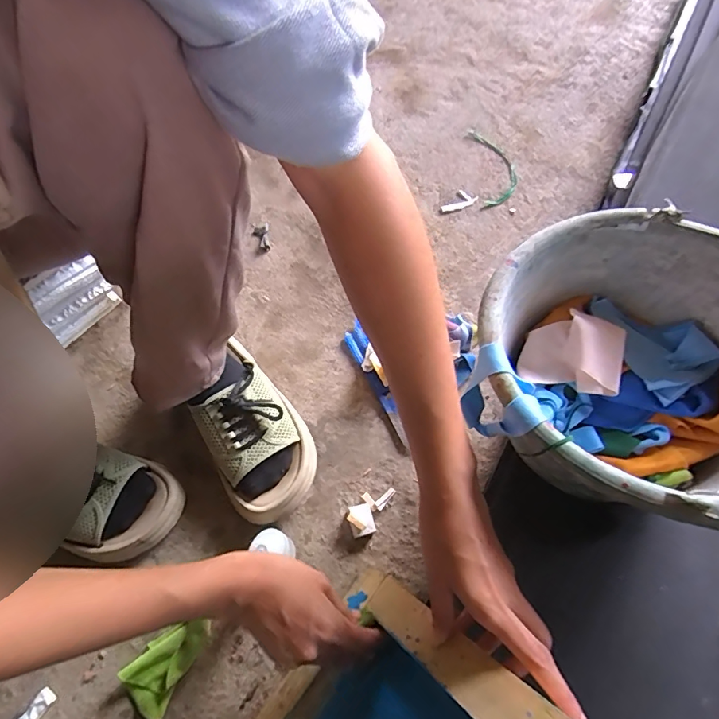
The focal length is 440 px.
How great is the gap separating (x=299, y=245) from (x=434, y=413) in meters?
0.434

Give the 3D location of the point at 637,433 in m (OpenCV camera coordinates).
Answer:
(0.237, 0.063, 0.379)

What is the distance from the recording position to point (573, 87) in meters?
0.777

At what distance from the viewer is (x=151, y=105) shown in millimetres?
202

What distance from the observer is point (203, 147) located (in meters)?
0.236

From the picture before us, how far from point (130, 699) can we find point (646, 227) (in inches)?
24.15

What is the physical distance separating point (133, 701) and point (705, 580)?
51.2cm

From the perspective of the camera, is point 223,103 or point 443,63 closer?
point 223,103

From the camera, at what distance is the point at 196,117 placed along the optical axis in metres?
0.221

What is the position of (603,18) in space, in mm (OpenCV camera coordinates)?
(464, -648, 846)

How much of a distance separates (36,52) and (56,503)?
219mm

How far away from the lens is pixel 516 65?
0.810 metres

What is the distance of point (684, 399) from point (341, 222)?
1.076 ft

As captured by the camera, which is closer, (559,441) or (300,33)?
(300,33)

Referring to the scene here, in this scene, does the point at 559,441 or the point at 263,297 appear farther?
the point at 263,297

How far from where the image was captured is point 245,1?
0.175 m

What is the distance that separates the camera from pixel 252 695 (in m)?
0.408

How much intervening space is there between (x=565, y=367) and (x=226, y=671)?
0.419 meters

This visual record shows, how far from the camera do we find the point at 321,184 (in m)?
0.242

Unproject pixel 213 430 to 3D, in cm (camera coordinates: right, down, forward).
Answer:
(-14.8, 7.2, 45.1)

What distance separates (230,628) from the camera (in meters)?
0.431

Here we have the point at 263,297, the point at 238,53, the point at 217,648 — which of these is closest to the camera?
the point at 238,53

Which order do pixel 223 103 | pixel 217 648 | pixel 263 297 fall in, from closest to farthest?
pixel 223 103 → pixel 217 648 → pixel 263 297
